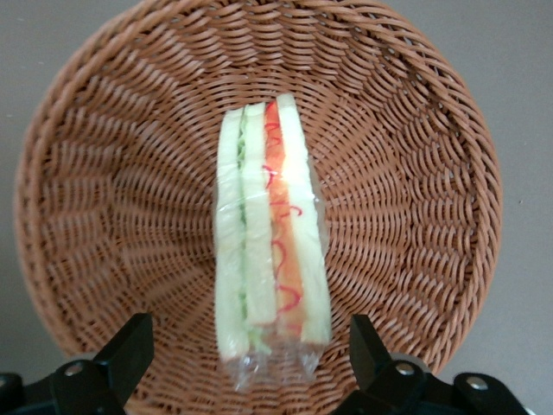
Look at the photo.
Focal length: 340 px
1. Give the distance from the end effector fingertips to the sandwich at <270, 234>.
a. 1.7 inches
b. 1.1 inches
a
